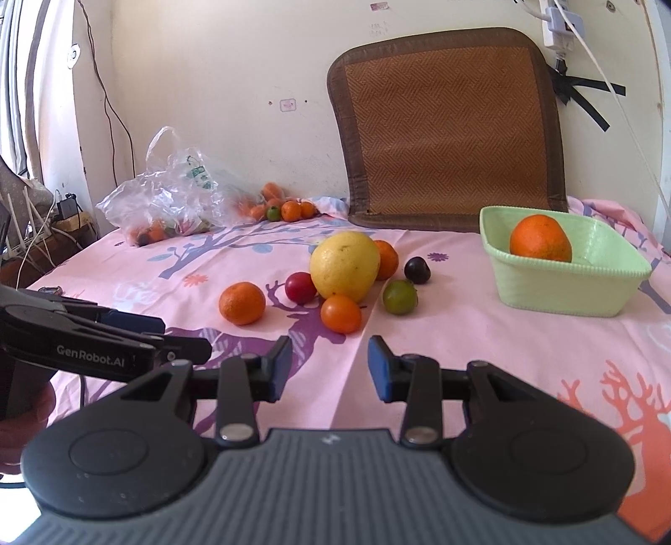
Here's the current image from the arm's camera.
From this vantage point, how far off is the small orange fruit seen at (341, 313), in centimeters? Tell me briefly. The range from the camera to the small orange fruit seen at (341, 313) is 23.3 centimeters.
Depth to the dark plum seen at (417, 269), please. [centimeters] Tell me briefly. In this image, the depth of the dark plum seen at (417, 269) is roughly 29.1 centimeters.
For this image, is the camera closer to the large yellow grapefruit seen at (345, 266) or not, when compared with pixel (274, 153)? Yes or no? Yes
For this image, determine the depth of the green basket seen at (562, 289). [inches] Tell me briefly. The estimated depth of the green basket seen at (562, 289) from the camera is 7.9 inches.
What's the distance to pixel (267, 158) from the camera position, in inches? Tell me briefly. In camera coordinates, pixel (267, 158) has a depth of 24.1 inches.
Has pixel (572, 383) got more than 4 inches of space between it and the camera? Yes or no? Yes
